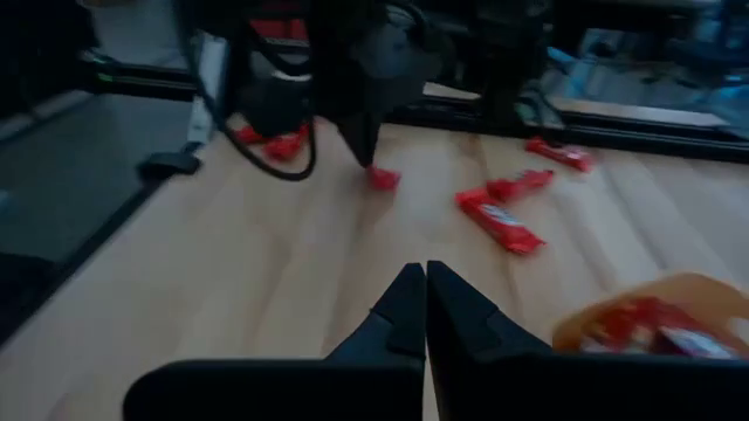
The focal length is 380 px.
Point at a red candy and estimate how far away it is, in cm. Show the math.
Location: (513, 235)
Opposite edges: (463, 191), (531, 251)
Size in pixels = sqrt((531 - 463)^2 + (251 - 191)^2) = 91 px
True size: about 8.9 cm
Distance = focal length * true size / size in pixels = 380 * 8.9 / 91 = 37.2 cm
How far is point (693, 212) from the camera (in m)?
0.408
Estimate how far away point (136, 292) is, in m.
0.275
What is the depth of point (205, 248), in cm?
31.5
